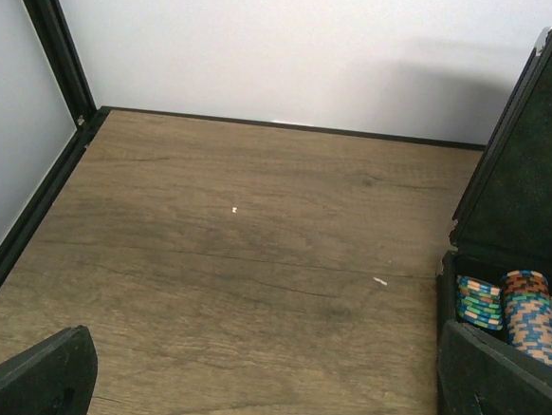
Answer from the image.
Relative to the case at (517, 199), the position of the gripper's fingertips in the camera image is lower.
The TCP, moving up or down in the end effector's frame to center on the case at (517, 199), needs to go 6cm down.
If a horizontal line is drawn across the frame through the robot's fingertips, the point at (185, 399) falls below it.
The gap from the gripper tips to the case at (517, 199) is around 35cm.
